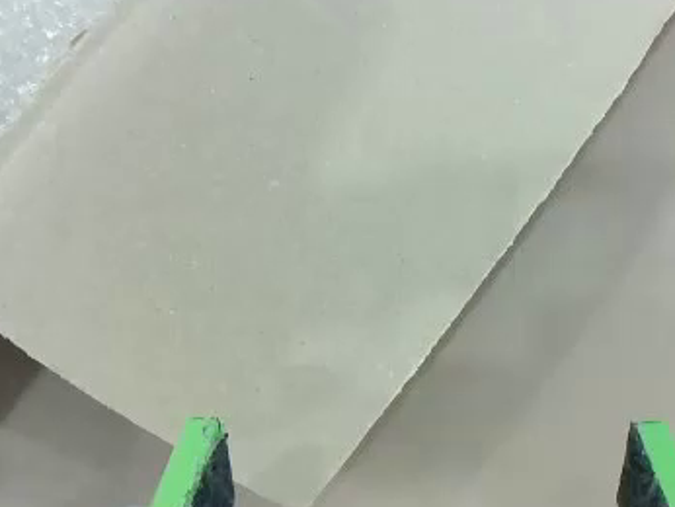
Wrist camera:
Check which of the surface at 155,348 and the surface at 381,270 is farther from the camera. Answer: the surface at 381,270
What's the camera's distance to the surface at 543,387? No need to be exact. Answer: about 24 cm
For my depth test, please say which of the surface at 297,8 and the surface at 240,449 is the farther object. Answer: the surface at 240,449
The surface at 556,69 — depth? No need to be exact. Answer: about 20 cm
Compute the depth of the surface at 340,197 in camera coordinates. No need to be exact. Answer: about 18 cm
